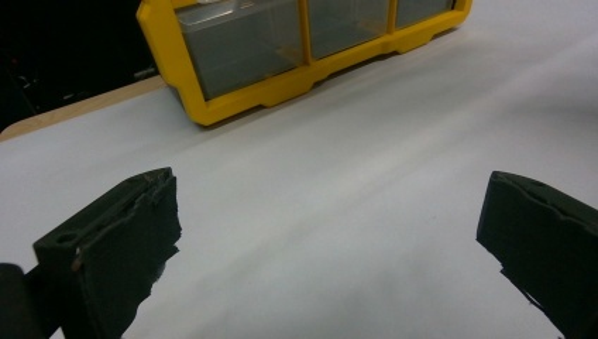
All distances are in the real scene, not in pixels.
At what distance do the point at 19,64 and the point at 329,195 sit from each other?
5.851 feet

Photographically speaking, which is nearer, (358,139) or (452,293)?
(452,293)

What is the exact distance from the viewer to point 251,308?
0.17 meters

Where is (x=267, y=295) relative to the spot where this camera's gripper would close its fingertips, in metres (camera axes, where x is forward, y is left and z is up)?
(0.058, 0.027, -0.063)

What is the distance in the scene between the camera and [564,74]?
1.024 ft

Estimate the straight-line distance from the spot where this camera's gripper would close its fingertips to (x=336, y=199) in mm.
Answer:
108

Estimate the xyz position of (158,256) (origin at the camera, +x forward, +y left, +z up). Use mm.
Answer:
(77, 36, -22)

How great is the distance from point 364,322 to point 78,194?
242 millimetres

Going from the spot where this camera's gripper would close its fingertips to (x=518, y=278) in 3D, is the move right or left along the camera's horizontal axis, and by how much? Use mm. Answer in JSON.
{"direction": "right", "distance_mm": 44}

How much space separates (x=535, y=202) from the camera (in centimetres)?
6.8

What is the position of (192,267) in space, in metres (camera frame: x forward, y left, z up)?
(0.189, 0.066, -0.061)

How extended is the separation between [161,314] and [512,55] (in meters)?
0.43

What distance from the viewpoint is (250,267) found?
185mm

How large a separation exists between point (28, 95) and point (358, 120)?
1.53 metres

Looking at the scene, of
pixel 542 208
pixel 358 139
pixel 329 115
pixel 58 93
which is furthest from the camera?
pixel 58 93

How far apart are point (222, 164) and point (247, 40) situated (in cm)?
11.6

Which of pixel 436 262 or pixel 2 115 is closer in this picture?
pixel 436 262

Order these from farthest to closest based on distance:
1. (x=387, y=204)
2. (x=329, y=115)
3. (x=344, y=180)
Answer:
1. (x=329, y=115)
2. (x=344, y=180)
3. (x=387, y=204)

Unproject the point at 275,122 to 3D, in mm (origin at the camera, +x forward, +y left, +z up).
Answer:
(299, 23, 46)

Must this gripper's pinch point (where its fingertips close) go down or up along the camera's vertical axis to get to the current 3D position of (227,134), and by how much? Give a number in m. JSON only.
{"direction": "up", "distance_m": 0.041}

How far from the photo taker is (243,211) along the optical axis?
219 millimetres

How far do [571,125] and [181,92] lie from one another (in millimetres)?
331

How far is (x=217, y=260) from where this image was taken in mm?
191

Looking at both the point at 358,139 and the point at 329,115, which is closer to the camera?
the point at 358,139

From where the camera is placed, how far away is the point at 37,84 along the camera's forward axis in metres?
1.40

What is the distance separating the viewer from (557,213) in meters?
0.06

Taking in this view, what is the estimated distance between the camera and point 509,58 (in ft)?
1.14
